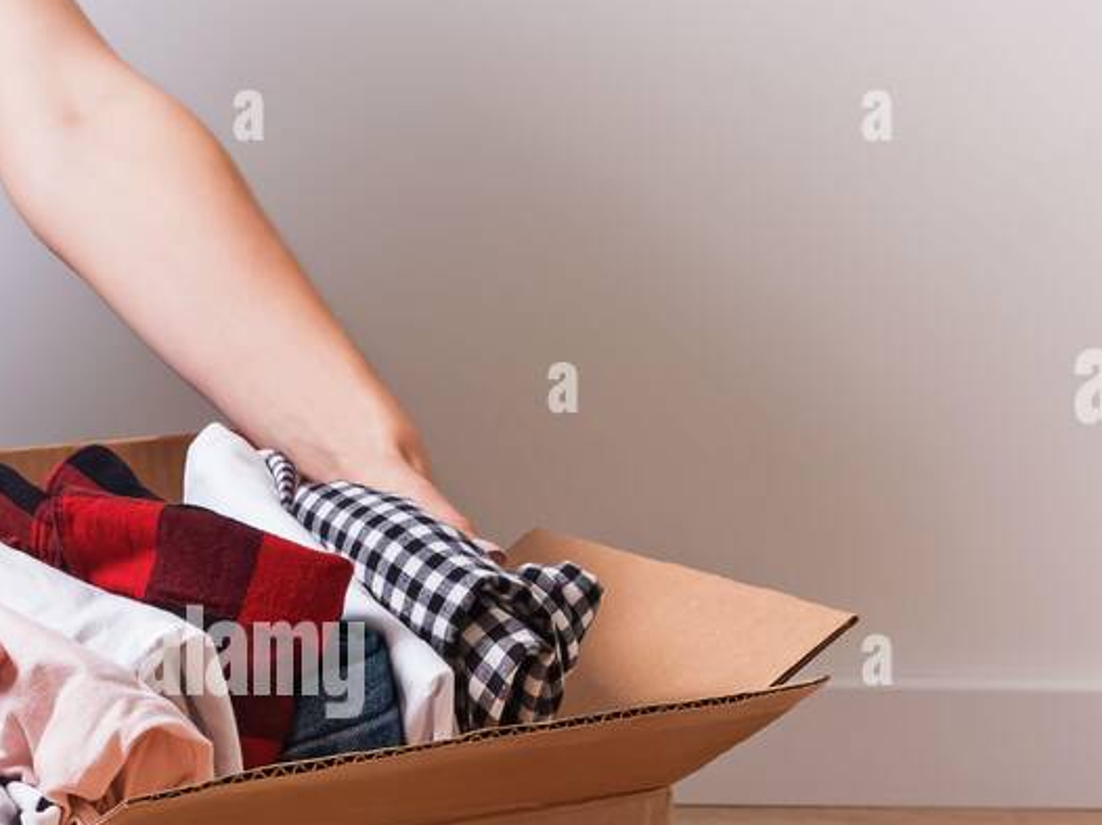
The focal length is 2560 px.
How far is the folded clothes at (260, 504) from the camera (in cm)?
109.5
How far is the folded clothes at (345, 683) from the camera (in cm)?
98.6
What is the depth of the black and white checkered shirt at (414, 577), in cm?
100.8
